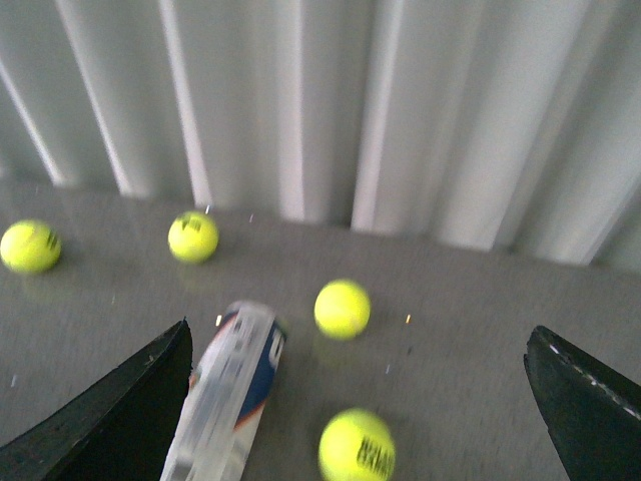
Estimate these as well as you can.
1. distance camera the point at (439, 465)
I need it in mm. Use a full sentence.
Looking through the camera, the point at (439, 465) is about 384 mm away.
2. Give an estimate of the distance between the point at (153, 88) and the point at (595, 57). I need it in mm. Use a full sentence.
A string stretched from the point at (153, 88) to the point at (595, 57) would measure 600 mm.
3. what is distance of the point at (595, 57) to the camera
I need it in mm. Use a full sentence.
The point at (595, 57) is at a depth of 476 mm.
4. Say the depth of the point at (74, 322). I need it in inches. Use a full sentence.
Along the camera's viewing axis, the point at (74, 322) is 19.7 in out.
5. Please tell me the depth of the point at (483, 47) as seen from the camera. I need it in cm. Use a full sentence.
The point at (483, 47) sits 48.0 cm from the camera.
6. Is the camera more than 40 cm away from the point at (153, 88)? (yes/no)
Yes
